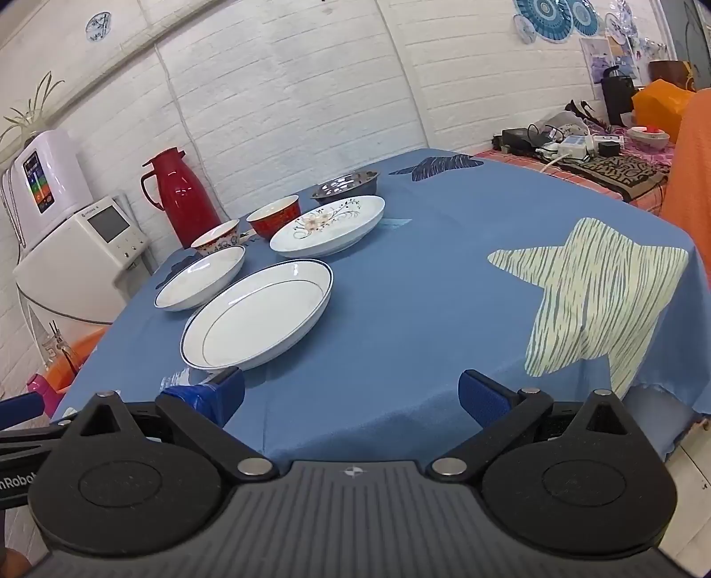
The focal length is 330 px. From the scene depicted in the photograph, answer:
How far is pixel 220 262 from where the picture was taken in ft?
1.858

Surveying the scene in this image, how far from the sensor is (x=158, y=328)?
1.500ft

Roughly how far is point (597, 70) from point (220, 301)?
5.313 feet

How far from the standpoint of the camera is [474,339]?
23.2 cm

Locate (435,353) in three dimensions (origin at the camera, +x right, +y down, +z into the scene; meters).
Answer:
(0.058, 0.047, 0.234)

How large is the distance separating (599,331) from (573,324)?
0.083ft

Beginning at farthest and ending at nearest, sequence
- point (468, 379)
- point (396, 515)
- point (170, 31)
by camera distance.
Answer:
point (170, 31) > point (468, 379) > point (396, 515)

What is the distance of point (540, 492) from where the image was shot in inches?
1.73

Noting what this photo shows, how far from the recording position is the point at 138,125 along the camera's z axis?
0.782 metres

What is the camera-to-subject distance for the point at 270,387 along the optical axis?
262 mm

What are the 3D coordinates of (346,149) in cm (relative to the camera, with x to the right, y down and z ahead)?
(-2.4, -42.4, 94.7)

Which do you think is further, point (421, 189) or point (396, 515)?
point (421, 189)

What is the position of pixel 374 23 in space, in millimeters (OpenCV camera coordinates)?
(60, -807, 773)

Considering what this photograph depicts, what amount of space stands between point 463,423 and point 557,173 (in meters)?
0.712

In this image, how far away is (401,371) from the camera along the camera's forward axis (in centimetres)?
23.1

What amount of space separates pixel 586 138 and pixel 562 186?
0.586 m

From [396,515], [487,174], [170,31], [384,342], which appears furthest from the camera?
[170,31]

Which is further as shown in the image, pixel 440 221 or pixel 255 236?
pixel 255 236

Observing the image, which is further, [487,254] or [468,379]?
[487,254]

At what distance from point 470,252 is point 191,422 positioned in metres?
0.321

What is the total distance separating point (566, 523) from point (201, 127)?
42.31 inches

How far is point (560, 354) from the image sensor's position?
198 millimetres

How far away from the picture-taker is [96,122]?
2.402 ft
